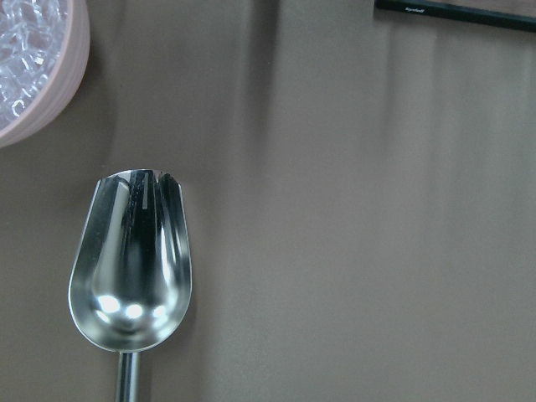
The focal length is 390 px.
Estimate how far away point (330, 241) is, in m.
0.350
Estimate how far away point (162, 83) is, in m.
0.344
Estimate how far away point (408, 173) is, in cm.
34.9
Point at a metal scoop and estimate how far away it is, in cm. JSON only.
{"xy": [131, 276], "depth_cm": 31.9}
